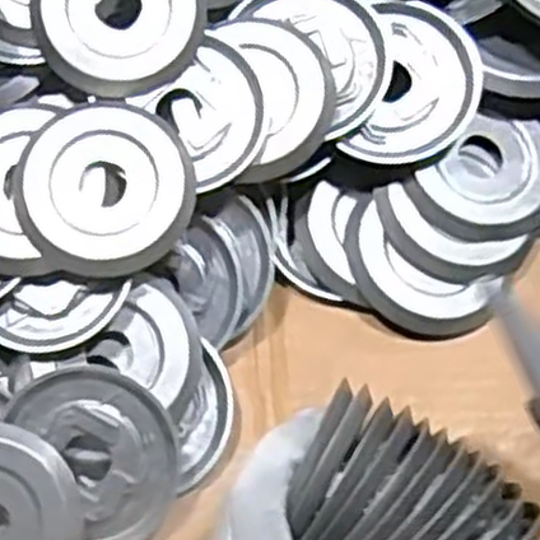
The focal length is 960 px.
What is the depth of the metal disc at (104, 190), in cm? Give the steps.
Edge pixels: (12, 190), (196, 190)
Real size ≈ 8.7 cm
Size in pixels = 196 - 12 = 184 px
Depth = focal length × real size / size in pixels = 960 × 8.7 / 184 = 45.4 cm
